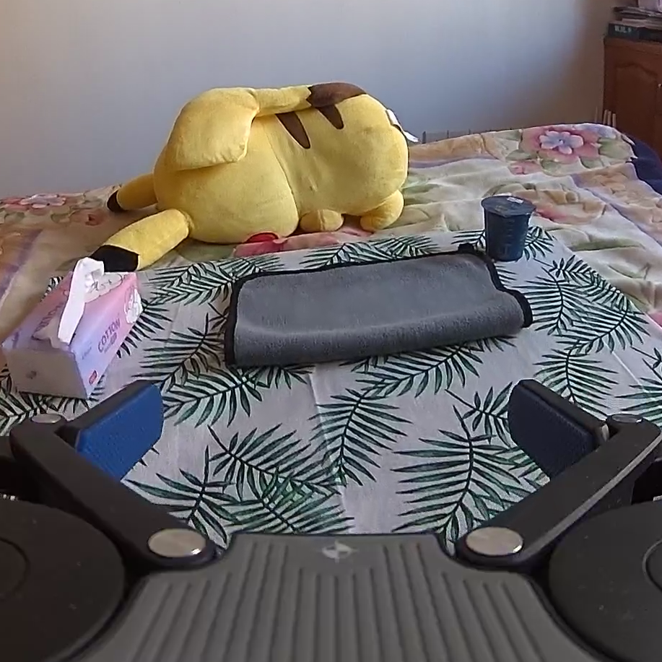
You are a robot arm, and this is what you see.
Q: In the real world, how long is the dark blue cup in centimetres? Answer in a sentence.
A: The estimate for the length of the dark blue cup is 8.4 cm.
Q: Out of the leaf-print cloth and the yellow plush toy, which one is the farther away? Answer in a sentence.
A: Of the two, the leaf-print cloth and the yellow plush toy, the farther is the yellow plush toy.
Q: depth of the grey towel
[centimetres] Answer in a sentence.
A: The distance between the camera and the grey towel comes out to 53.1 cm.
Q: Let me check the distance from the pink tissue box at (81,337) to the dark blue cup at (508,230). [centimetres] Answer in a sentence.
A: Taking depth into account, the pink tissue box and the dark blue cup are 48.6 cm apart.
